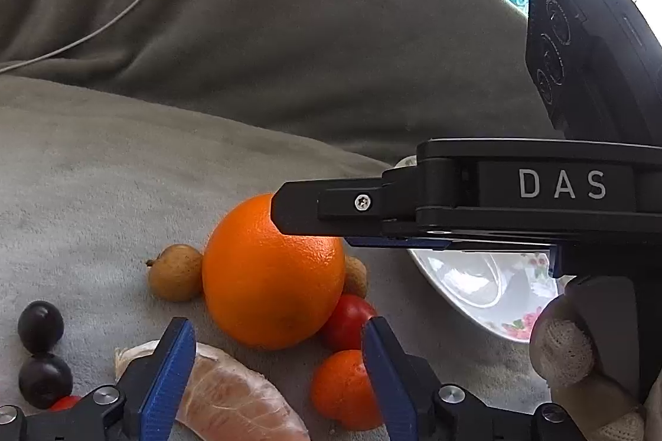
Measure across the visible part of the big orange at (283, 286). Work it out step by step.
Actual size ≈ 6.1 cm
Edges: (210, 239), (329, 316)
Apparent size = sqrt((329 - 210)^2 + (316 - 239)^2) = 142 px
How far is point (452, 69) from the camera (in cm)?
28.0
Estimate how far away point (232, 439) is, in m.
0.13
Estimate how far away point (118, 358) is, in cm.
13.9
